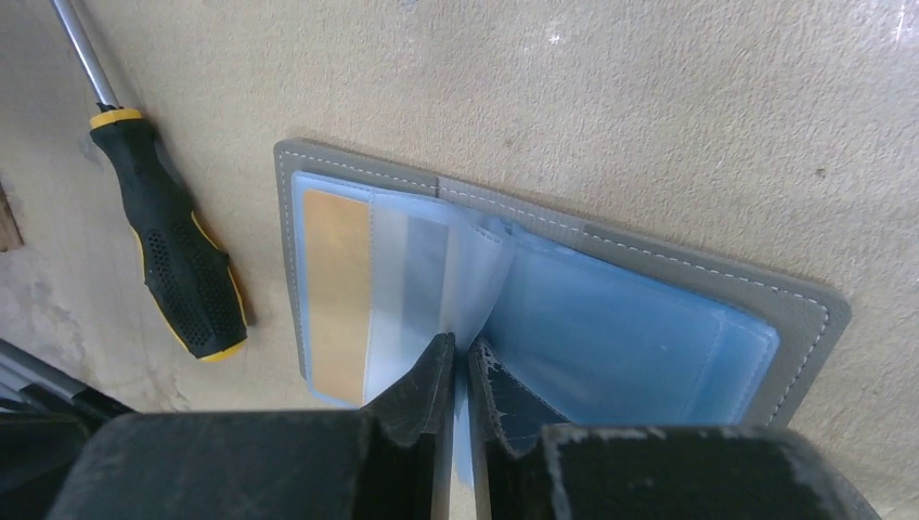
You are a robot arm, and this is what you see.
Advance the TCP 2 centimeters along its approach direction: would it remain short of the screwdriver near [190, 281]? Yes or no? yes
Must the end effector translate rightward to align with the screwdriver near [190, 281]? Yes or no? no
